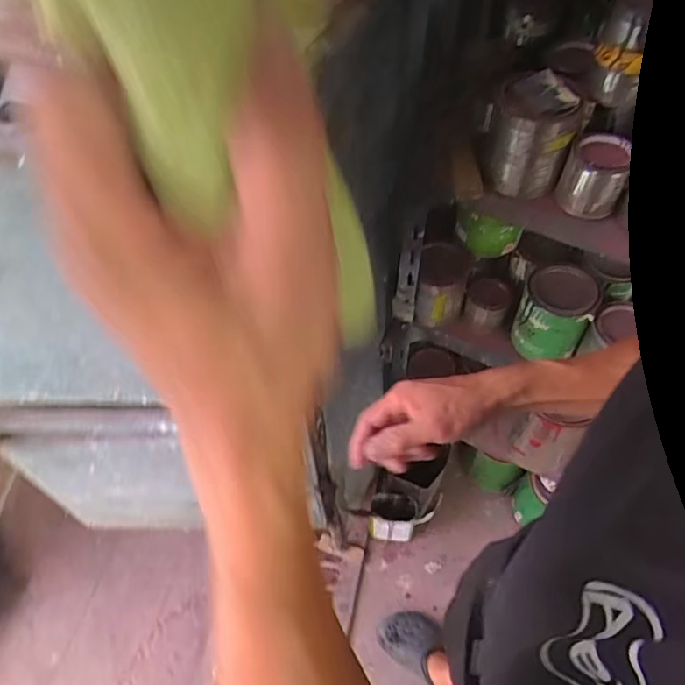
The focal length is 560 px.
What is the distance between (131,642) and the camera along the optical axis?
138.2 cm

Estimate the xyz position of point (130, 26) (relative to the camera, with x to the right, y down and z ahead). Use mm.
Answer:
(-45, -67, 118)

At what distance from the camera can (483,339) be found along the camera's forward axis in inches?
38.74

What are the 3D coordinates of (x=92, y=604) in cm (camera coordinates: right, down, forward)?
(-64.3, 67.5, 142.9)

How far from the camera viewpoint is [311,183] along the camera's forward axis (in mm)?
150

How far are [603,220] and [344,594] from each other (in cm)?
109.1

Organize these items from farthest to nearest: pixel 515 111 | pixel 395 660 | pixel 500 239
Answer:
pixel 395 660 → pixel 500 239 → pixel 515 111

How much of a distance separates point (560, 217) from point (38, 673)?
5.103 ft

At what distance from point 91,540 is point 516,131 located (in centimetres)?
144.2

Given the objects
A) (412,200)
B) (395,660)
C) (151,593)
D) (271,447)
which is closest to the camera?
(271,447)

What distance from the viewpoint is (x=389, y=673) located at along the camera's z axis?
129.8cm

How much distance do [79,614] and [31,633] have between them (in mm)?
129

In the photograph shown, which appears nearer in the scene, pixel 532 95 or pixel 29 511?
pixel 532 95

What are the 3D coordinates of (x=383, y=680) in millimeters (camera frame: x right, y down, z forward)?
(95, 791, 1303)

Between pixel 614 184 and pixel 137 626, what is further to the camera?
pixel 137 626

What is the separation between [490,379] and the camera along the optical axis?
52.9cm

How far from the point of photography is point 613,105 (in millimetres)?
660

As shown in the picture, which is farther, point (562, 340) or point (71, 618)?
point (71, 618)

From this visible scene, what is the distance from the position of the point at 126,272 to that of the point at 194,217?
2.3 cm

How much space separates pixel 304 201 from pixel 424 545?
1482 millimetres

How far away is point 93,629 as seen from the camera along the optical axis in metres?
1.40

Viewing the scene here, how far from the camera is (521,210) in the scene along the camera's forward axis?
28.11 inches

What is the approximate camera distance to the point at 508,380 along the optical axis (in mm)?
526
